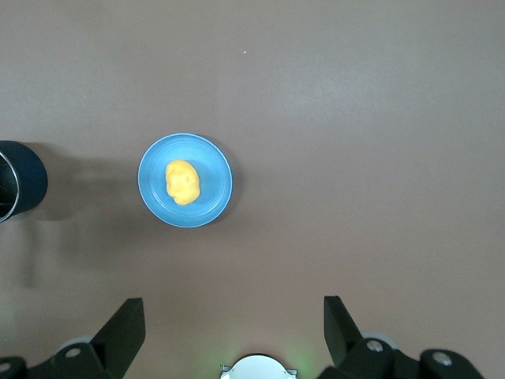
**Judging by the image, how wide do you think the potato is? Report lengths in centimeters.**
Approximately 6.5 cm.

**What's the 3D distance the pot near [17, 185] to the potato near [183, 183]? Report lengths in centimeters.**
Approximately 31.6 cm.

